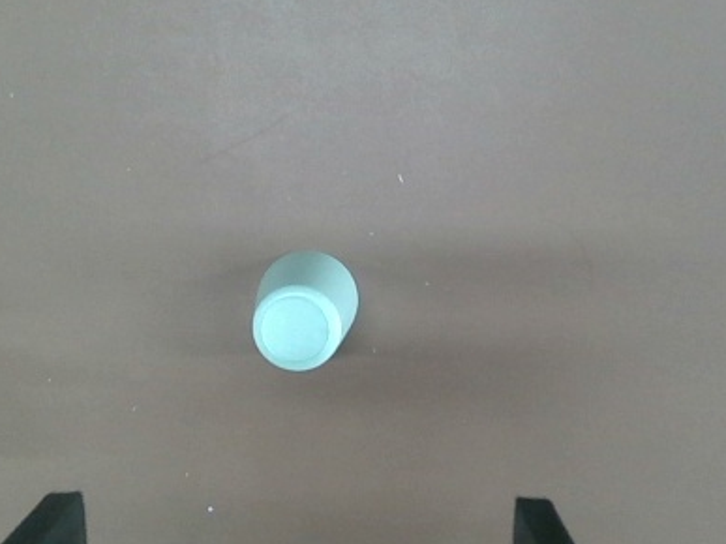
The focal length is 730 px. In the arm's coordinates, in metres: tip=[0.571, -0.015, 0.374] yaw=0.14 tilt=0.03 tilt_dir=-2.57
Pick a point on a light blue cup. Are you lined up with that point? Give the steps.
Light blue cup: pixel (306, 304)
Going straight down, the gripper lands at: (350, 265)
Error right in the image: about -0.025 m
Error up in the image: about -0.012 m
Image right, in the arm's axes = (cos(yaw), sin(yaw)) = (cos(0.14), sin(0.14)) = (0.990, 0.140)
Image up, in the arm's axes = (-sin(yaw), cos(yaw)) = (-0.140, 0.990)
Move = error right * image right + error up * image up = -0.025 * (0.990, 0.140) + (-0.012) * (-0.140, 0.990) = (-0.023, -0.015) m
New position = tip + move = (0.571, -0.015) + (-0.023, -0.015) = (0.548, -0.030) m
Distance to move = sqrt((-0.023)^2 + (-0.015)^2) = 0.027 m
Lined up (within 0.02 m)? 0.027 >= 0.02, so no
